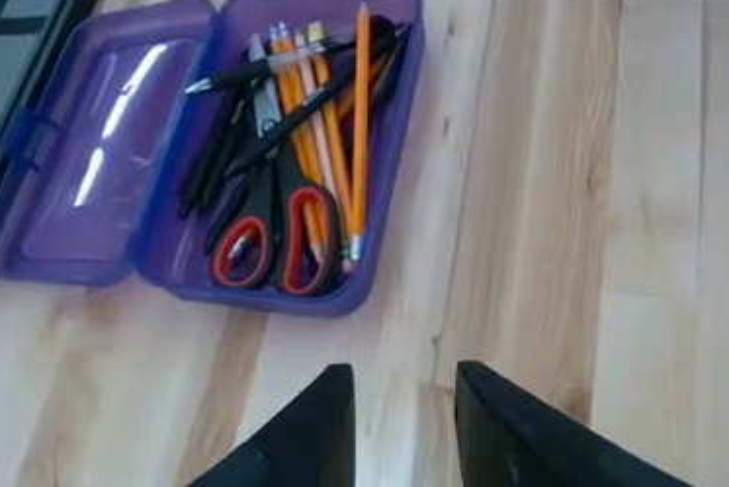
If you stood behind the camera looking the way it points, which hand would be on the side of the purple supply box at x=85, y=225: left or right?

left

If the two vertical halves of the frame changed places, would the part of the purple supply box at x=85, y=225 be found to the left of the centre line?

no

